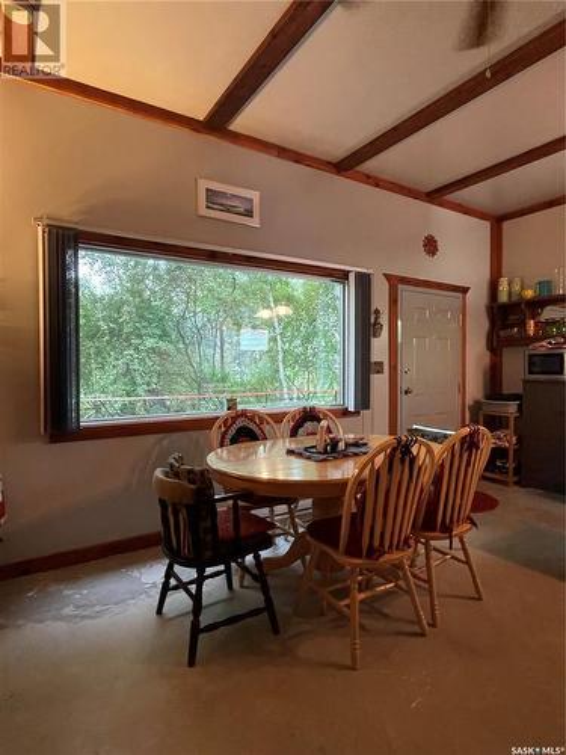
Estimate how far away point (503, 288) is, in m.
4.973
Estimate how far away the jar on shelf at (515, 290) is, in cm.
491.4
